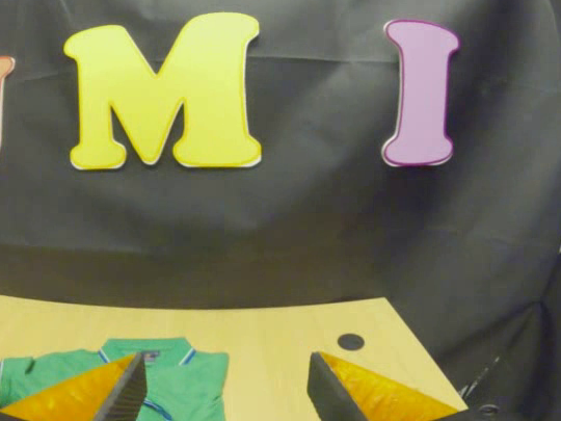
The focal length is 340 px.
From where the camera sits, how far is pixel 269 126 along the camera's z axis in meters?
0.532

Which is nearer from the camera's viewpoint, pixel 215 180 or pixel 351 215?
pixel 215 180

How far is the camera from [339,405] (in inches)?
3.98

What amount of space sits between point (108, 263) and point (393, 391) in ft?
2.001

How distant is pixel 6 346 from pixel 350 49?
2.986 ft

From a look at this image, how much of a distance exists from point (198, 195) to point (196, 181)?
29mm

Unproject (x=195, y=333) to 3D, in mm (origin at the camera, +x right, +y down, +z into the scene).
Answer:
(-158, 274, 589)

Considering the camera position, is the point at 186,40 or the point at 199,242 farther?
the point at 199,242

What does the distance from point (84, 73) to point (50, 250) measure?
401 millimetres

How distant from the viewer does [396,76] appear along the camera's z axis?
51.8 cm

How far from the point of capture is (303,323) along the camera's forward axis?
0.642m

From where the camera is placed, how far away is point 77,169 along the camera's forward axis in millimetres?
508

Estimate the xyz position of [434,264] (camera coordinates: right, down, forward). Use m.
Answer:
(0.347, 0.131, 0.668)

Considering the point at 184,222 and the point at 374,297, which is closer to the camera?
the point at 184,222

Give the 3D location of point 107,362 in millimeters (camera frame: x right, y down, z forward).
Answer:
(-286, 301, 454)

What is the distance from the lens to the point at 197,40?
471mm

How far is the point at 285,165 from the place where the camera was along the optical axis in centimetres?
55.6

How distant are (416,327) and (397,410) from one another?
2.338ft

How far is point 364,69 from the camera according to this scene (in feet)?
1.692

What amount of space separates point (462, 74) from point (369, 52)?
0.661 feet

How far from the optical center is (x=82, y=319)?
0.567m
